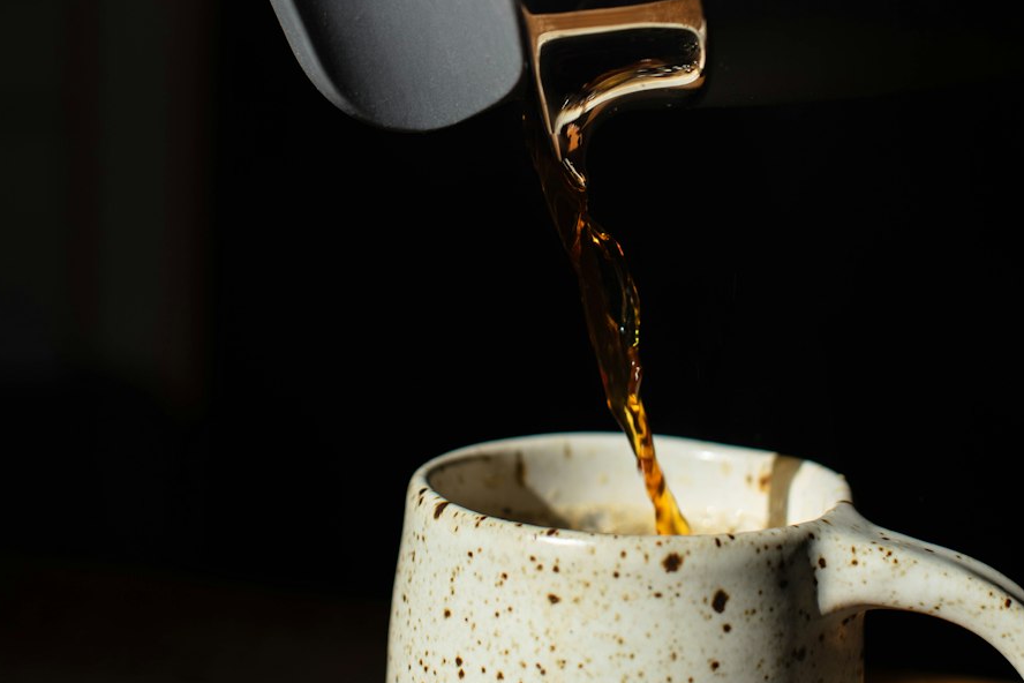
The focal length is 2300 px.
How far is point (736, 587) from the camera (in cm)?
38.3
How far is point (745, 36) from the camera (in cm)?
35.5
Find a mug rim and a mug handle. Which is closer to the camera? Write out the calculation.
Mug rim: pixel (617, 438), depth ~ 46.3 cm
Mug handle: pixel (1013, 636), depth ~ 38.5 cm
Comparison: 38.5 < 46.3
Answer: mug handle
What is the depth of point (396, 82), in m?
0.374
